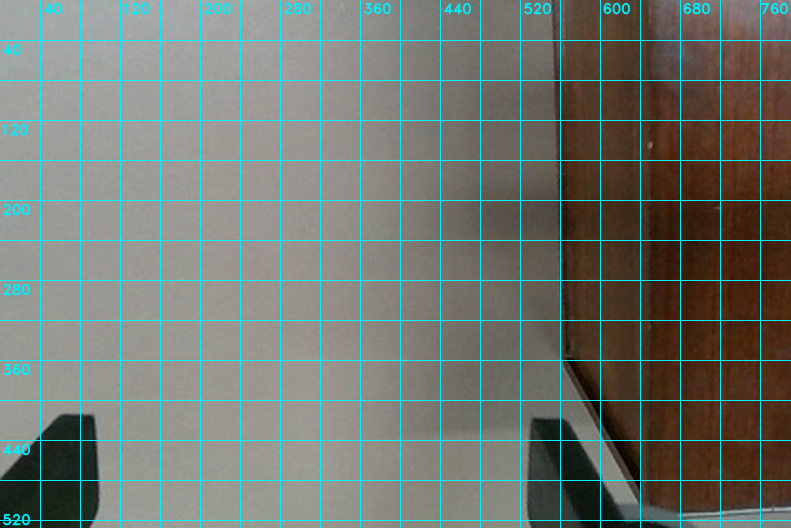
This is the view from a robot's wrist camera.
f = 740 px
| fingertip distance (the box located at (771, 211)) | 33.5 centimeters. |
